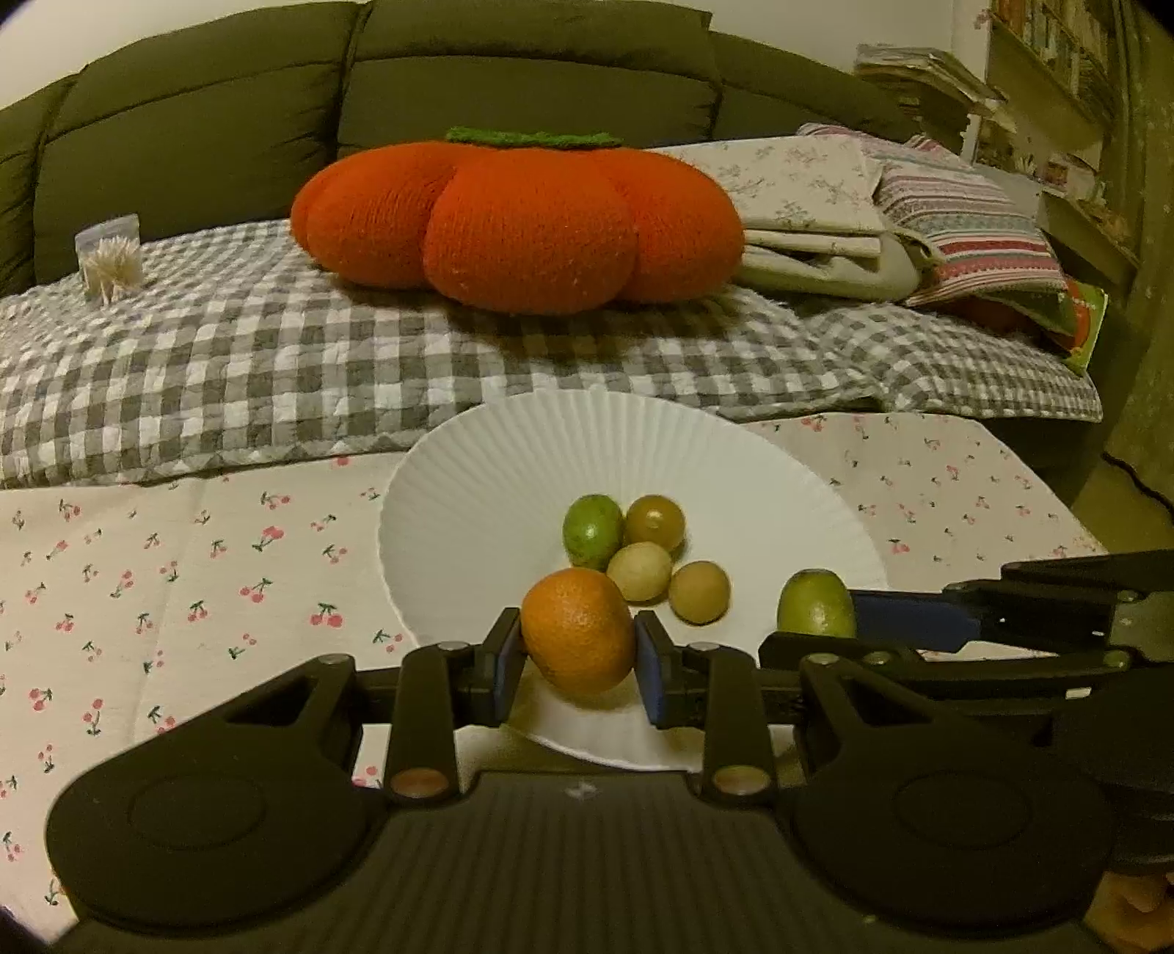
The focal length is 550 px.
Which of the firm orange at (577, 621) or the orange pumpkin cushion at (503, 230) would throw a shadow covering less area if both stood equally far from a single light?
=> the firm orange
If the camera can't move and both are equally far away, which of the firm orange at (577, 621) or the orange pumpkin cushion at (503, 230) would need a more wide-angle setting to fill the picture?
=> the orange pumpkin cushion
